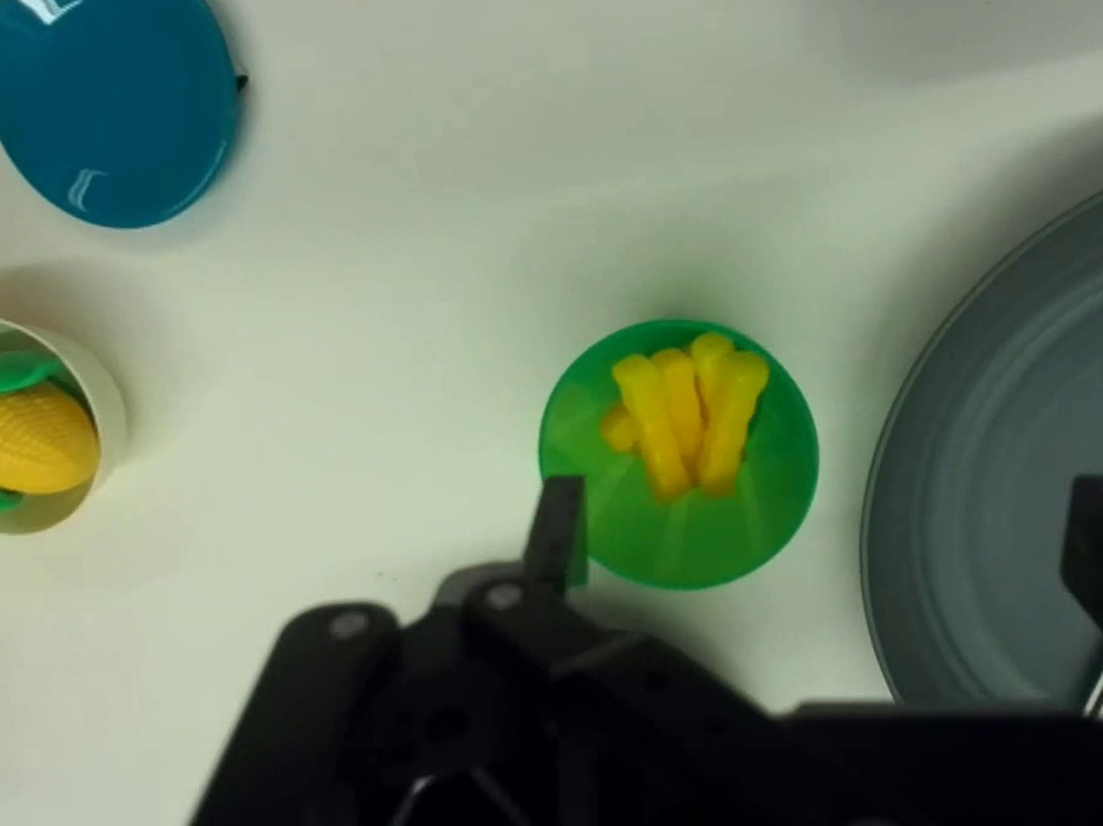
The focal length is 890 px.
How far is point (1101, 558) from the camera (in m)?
0.144
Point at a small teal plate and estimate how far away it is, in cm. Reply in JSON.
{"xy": [108, 72], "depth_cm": 31.3}
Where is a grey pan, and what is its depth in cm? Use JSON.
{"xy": [1052, 393], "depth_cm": 29.8}
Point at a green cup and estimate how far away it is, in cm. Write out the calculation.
Pixel: (686, 545)
Edges: (613, 334), (752, 569)
Apparent span = √((752 − 613)² + (569 − 334)²) = 273 px
True span ≈ 8.3 cm
Depth = focal length × true span ÷ apparent span = 890 × 8.3 ÷ 273 = 27.1 cm
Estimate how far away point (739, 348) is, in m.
0.272
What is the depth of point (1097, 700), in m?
0.312
